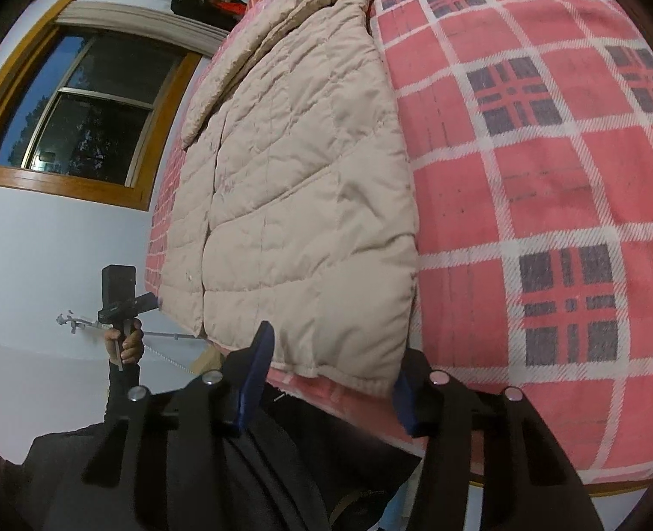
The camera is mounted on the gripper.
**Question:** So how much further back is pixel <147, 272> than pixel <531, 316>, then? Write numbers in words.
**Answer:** seventy-five centimetres

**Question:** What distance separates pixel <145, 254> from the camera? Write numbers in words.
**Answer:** one hundred forty-one centimetres

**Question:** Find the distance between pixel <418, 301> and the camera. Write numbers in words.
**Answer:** eleven centimetres

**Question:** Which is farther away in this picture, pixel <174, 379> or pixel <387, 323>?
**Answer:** pixel <174, 379>

